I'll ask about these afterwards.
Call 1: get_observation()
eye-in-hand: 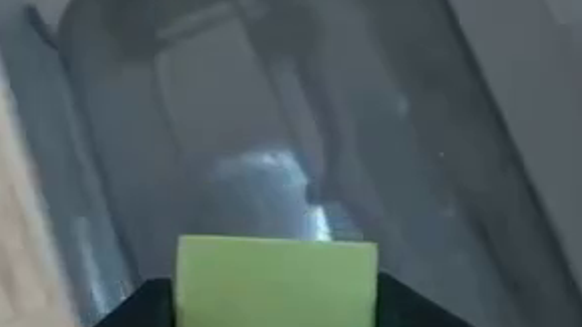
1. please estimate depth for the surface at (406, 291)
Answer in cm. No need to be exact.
10 cm
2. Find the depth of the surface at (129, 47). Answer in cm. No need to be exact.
20 cm
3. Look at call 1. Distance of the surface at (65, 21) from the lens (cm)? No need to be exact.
20 cm
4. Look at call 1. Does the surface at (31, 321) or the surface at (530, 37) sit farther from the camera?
the surface at (530, 37)
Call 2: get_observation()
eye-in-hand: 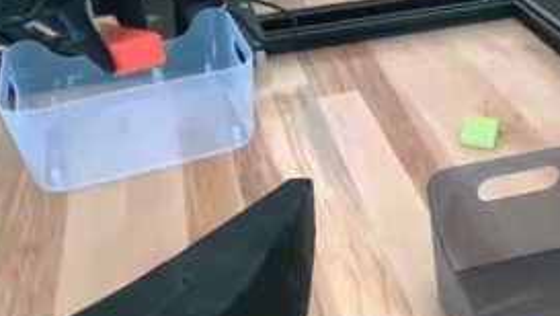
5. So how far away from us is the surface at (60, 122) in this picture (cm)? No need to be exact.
53 cm
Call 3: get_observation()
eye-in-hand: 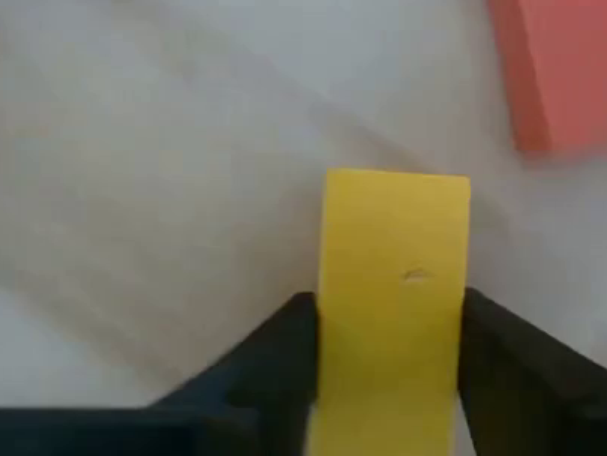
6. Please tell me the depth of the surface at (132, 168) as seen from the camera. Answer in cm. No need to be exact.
11 cm
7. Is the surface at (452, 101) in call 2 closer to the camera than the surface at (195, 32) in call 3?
nope
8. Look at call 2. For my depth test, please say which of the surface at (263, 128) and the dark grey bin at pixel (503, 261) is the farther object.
the surface at (263, 128)
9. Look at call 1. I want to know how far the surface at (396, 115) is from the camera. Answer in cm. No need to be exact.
20 cm
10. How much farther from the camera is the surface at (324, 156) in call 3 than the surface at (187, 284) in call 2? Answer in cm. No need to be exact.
4 cm
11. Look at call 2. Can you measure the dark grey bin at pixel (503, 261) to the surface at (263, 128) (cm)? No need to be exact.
26 cm
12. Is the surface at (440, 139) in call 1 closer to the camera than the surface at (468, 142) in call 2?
yep
